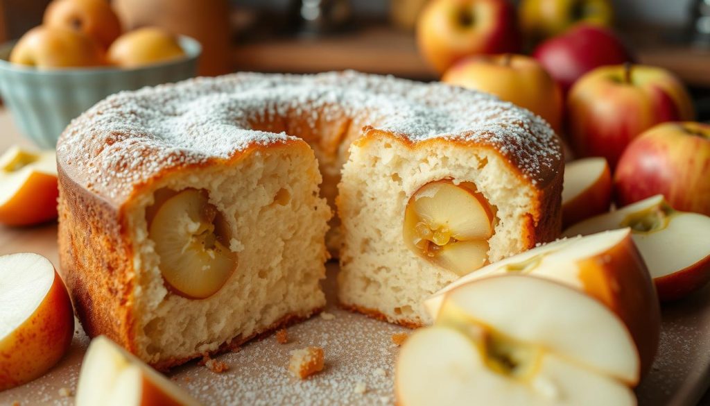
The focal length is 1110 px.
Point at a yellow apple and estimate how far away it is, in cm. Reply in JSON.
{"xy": [511, 82], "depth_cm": 65.3}
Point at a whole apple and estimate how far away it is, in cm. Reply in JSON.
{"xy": [622, 108], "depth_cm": 64.3}
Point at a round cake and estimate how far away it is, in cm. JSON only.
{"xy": [270, 189], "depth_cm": 49.2}
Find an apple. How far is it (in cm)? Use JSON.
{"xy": [590, 277], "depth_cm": 40.6}
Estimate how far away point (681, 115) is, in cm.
65.6
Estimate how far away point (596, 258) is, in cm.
40.7
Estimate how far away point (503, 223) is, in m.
0.481
